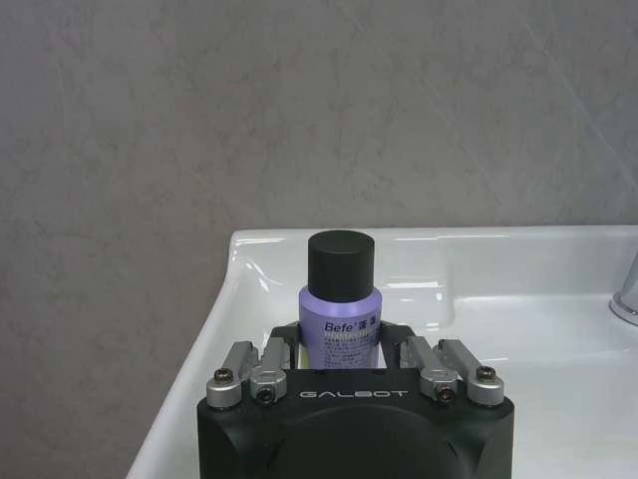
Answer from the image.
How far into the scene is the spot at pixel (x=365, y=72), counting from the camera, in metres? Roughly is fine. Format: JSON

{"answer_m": 0.36}

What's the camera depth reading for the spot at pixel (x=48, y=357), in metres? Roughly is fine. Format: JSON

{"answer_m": 0.47}

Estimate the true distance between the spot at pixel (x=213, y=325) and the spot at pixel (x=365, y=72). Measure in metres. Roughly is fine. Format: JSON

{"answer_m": 0.26}

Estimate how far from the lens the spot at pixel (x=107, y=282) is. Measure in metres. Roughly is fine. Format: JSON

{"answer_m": 0.43}

